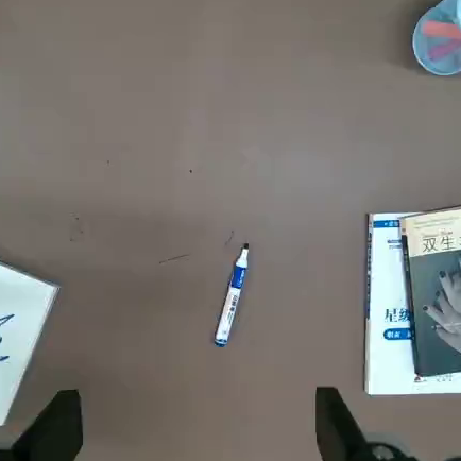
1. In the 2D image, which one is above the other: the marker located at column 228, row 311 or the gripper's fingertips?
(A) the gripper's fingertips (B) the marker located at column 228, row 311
(B) the marker located at column 228, row 311
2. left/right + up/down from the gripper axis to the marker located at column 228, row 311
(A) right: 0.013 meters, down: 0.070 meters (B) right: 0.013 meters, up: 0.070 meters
(A) right: 0.013 meters, down: 0.070 meters
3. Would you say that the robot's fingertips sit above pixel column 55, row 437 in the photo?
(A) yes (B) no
(A) yes
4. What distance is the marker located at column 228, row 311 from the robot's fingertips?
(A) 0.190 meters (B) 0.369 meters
(B) 0.369 meters
